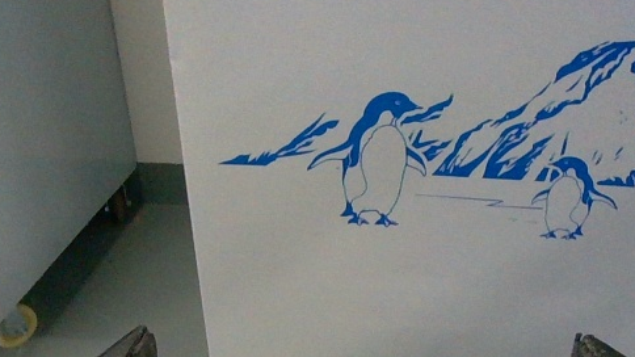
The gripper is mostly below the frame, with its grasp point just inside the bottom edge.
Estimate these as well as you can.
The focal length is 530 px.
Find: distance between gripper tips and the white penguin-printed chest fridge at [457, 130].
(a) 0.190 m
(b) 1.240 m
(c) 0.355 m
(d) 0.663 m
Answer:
(c)
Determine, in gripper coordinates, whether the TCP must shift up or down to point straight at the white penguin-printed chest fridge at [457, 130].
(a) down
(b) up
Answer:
(a)
